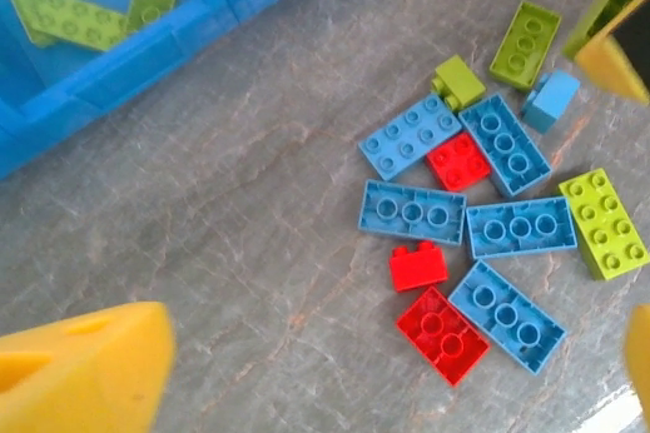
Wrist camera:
Operator: Relative to the blue brick at 490,302, is a leftward gripper move in the camera view a move toward or away from it?
Robot: away from
Operator: Rejecting the object shown higher in the frame, which of the blue brick at 490,302 or the light blue lego at 517,164 would be chosen?
Robot: the blue brick
Operator: If a horizontal line sweeps down the photo from its top edge, which would it touch first, the red lego at 440,333 or the light blue lego at 517,164?
Robot: the light blue lego
